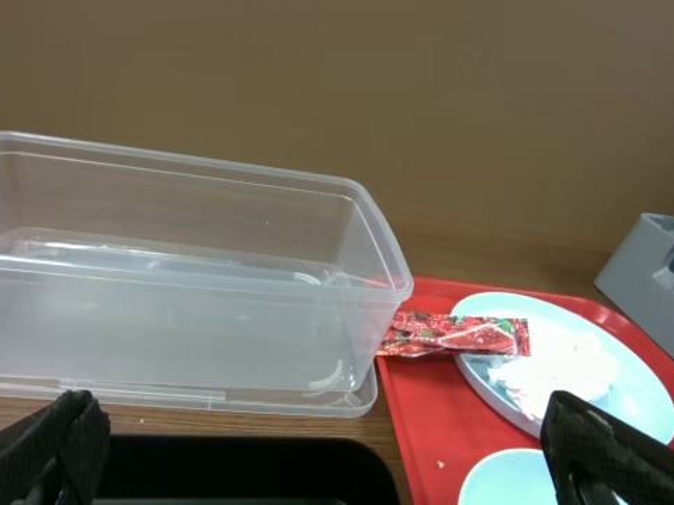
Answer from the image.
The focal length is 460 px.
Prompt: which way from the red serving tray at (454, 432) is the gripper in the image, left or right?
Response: left

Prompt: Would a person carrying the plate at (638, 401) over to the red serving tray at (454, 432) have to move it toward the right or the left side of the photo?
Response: left

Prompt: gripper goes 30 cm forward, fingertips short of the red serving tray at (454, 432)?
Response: no

